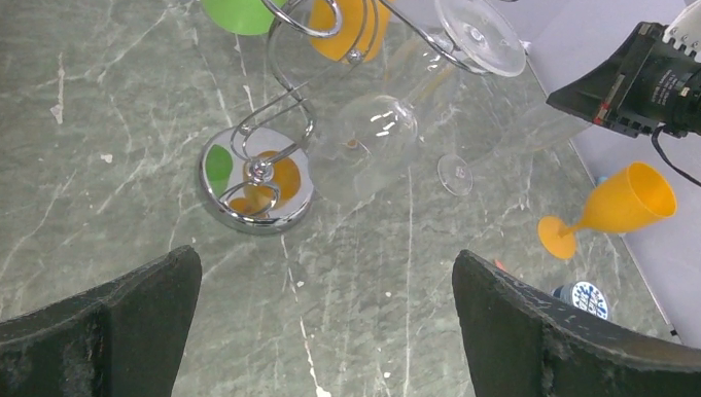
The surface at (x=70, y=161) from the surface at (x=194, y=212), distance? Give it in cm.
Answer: 14.0 cm
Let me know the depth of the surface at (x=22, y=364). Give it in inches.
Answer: Somewhere near 2.6 in.
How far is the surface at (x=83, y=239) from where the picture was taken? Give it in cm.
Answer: 44.3 cm from the camera.
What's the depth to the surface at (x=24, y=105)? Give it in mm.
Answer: Its depth is about 482 mm.
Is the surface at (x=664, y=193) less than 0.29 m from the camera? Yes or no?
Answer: no
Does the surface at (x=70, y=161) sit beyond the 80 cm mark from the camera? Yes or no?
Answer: no
